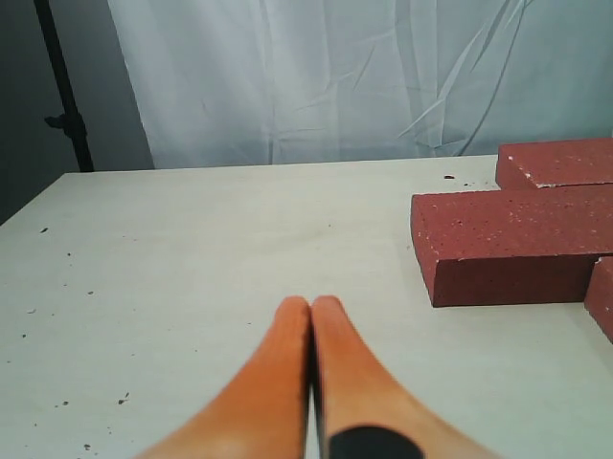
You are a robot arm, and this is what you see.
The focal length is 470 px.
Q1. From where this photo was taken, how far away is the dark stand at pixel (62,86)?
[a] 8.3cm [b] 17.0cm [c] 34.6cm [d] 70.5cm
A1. d

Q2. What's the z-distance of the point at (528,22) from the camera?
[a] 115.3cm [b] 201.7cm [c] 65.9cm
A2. c

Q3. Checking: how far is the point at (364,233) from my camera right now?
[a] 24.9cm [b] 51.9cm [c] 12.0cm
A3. b

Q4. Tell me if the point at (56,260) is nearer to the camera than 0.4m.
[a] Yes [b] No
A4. b

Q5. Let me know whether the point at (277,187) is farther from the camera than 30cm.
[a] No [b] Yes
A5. b

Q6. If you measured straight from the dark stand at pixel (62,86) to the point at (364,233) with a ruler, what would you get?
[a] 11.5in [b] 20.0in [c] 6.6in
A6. b

